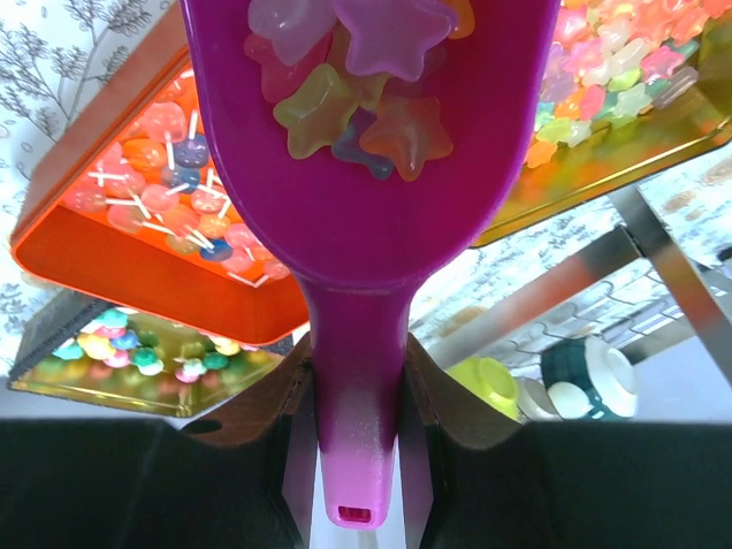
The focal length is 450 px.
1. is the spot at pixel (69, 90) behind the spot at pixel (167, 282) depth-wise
No.
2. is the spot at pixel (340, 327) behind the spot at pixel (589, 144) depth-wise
No.
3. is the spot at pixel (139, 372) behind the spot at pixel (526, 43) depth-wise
Yes.
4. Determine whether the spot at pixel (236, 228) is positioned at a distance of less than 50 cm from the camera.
Yes.
